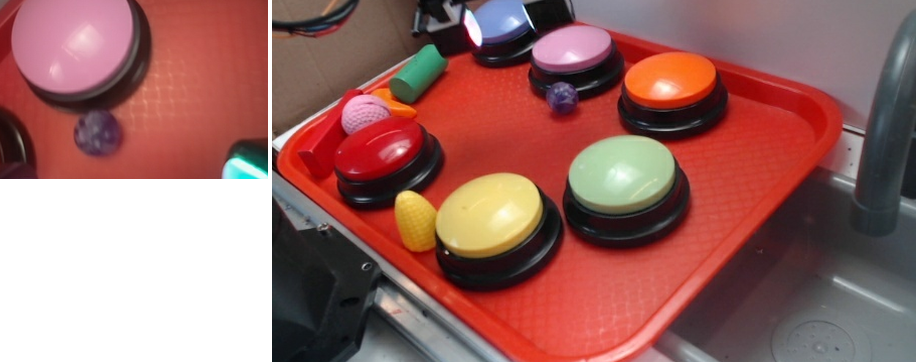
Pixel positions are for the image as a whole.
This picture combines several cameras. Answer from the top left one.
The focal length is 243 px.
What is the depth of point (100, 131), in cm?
12.9
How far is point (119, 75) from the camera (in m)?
0.130
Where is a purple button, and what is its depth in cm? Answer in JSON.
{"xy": [76, 32], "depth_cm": 12.8}
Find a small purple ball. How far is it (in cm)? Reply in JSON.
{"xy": [98, 131], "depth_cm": 12.8}
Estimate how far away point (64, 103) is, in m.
0.136
